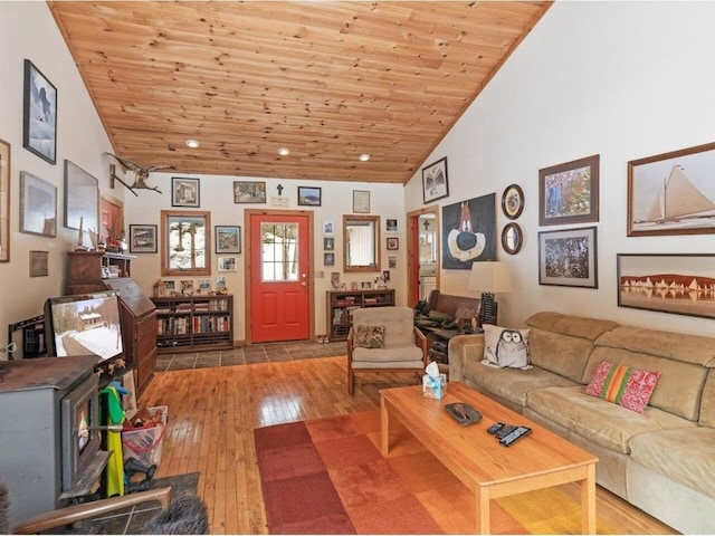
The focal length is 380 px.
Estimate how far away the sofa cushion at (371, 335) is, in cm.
390.2
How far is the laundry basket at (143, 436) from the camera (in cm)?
234.8
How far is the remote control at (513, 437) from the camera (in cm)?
188.4
